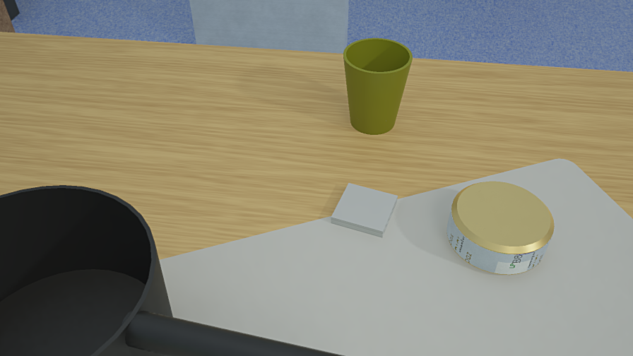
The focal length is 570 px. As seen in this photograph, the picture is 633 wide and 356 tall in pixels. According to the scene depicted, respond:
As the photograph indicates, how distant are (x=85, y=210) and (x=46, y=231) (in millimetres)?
40

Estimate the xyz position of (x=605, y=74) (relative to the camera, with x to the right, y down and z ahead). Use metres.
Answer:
(0.357, -0.128, 0.709)

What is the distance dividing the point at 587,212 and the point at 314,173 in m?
0.26

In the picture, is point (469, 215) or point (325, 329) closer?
point (325, 329)

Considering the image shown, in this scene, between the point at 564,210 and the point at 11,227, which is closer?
the point at 11,227

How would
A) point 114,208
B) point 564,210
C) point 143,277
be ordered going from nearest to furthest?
point 114,208, point 143,277, point 564,210

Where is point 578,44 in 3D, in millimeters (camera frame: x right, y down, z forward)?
(1030, -524, 2257)

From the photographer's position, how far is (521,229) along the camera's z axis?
47.1cm

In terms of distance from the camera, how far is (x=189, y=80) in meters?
0.70

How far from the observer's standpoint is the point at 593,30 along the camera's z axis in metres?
2.35

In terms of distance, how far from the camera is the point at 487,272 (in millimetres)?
482

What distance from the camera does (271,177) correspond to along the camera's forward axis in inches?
22.44

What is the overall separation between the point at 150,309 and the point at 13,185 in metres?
0.29

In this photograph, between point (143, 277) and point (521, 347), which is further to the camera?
point (143, 277)

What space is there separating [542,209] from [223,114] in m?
0.35

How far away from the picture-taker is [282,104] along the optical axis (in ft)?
2.18

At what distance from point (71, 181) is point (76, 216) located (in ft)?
0.47

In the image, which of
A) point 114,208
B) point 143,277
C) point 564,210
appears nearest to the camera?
point 114,208

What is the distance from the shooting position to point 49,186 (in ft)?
1.38

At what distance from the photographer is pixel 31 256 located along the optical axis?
45.4cm

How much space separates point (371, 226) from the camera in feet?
1.67

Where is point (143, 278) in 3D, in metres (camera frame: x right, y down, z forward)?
(-0.139, 0.081, 0.462)
